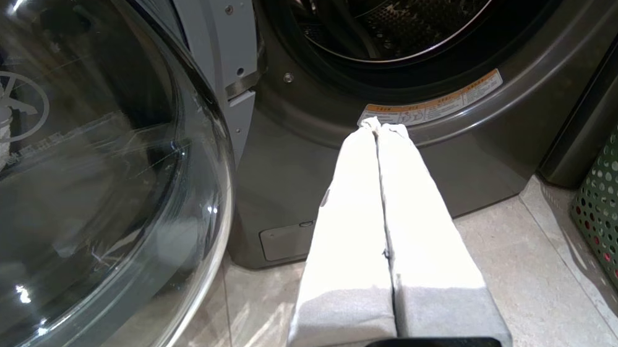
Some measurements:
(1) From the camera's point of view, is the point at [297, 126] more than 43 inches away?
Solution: No
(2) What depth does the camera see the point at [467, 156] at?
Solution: 68.9 centimeters
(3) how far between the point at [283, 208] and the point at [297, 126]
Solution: 19.5 centimeters
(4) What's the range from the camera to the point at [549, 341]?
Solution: 70.0 centimeters
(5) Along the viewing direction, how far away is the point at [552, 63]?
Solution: 56.4 centimeters
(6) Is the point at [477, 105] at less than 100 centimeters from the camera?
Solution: Yes
